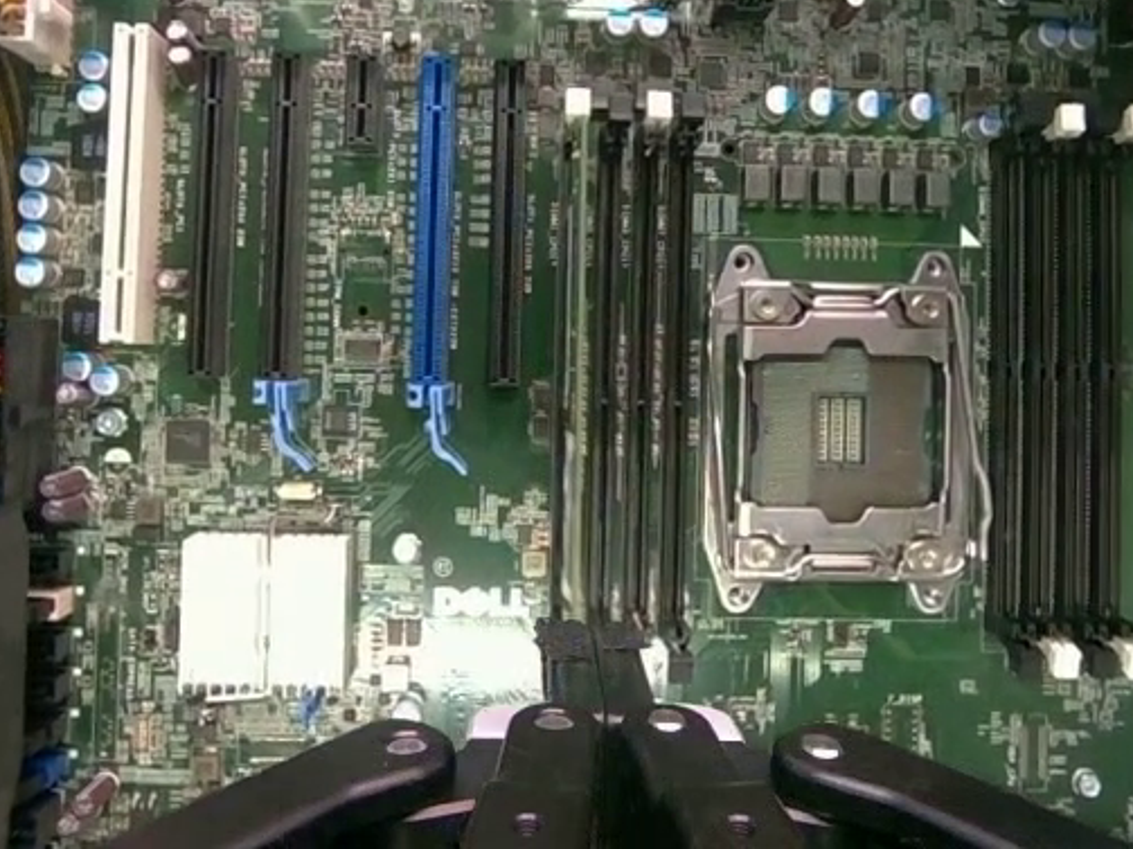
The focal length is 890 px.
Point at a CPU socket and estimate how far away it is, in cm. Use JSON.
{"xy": [843, 449], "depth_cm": 25.0}
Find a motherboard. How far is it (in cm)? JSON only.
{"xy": [643, 273], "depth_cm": 25.1}
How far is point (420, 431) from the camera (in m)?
0.25
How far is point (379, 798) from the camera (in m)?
0.08
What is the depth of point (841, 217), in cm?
25.5
